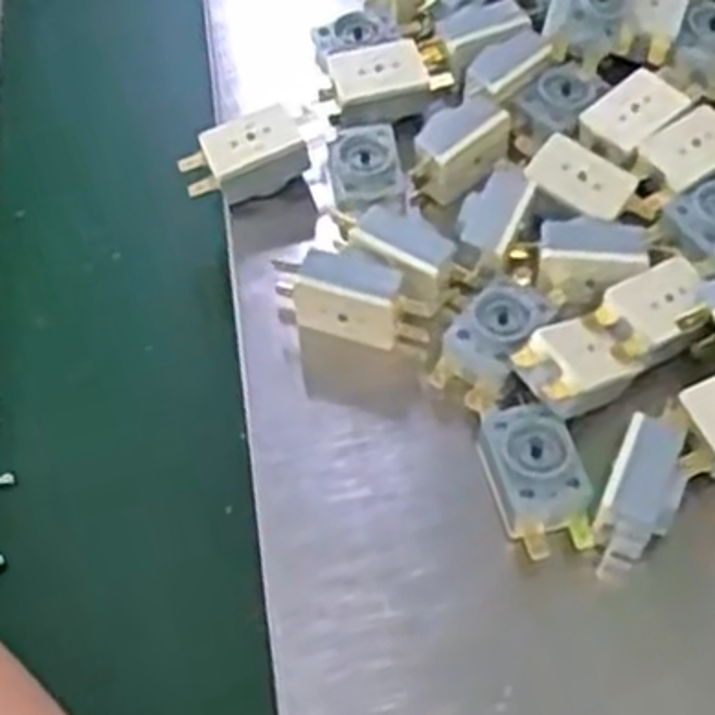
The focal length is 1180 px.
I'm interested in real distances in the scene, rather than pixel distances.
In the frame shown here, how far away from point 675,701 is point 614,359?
11.0 cm

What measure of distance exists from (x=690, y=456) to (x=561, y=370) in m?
0.05

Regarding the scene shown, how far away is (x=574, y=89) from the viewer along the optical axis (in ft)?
1.55

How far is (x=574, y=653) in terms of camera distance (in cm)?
36.2

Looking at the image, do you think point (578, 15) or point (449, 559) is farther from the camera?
point (578, 15)

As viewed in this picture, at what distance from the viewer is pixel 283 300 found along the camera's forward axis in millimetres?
439

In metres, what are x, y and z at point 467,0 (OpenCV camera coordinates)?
(0.047, -0.152, 0.497)

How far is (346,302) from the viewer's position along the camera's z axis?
1.351 ft

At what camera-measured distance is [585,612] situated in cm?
37.2

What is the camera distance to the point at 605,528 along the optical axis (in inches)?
14.43

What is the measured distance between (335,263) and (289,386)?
4.7 centimetres

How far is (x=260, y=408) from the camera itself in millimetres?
420

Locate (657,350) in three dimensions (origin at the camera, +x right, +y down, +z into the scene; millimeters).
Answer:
(102, -3, 405)

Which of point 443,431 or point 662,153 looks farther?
point 662,153

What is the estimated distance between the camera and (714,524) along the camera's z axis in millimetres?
393

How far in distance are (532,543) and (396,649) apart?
54 mm

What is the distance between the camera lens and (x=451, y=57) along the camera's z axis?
48.2 cm

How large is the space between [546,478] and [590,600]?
4.0cm

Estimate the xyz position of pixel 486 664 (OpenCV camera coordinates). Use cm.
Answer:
(3.8, 9.1, 36.0)

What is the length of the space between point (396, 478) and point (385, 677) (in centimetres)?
6.7
